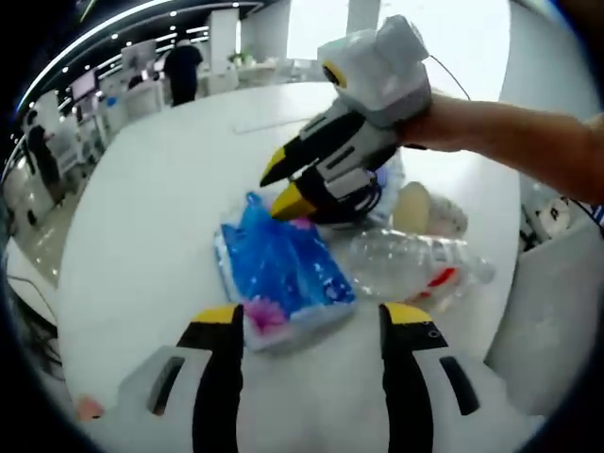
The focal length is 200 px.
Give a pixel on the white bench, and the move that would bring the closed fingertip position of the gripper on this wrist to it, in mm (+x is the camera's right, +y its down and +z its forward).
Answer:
(142,217), offset (-242, -57, 91)

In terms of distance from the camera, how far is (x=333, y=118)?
168 mm

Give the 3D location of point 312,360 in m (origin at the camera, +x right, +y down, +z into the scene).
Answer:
(0.002, 0.109, 0.131)

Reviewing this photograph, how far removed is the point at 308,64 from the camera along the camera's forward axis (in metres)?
2.042

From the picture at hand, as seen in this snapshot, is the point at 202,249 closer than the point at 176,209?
Yes

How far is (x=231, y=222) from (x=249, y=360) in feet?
0.498

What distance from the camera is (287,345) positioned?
13.9 centimetres

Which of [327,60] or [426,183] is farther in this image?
[426,183]

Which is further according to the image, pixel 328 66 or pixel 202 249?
pixel 202 249

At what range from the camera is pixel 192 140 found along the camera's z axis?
38.1 cm

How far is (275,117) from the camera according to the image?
47.8 centimetres

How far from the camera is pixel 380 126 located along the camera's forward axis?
13.1 cm

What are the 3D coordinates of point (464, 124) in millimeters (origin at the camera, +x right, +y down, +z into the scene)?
(125, -79, 111)

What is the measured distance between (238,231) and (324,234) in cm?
9.2

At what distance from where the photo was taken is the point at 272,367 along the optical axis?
0.408 ft

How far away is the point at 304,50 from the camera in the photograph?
293.9 cm

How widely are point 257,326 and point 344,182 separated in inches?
5.15

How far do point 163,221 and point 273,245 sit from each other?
0.170 metres
